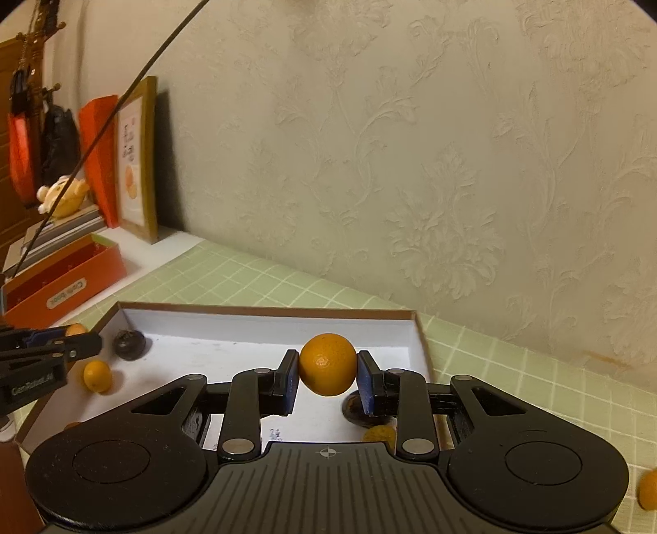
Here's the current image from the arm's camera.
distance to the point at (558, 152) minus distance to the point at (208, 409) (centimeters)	11
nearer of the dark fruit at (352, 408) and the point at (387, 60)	dark fruit at (352, 408)
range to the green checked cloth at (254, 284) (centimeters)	40
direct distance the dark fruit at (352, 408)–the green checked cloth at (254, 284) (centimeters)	24
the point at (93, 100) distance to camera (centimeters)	51
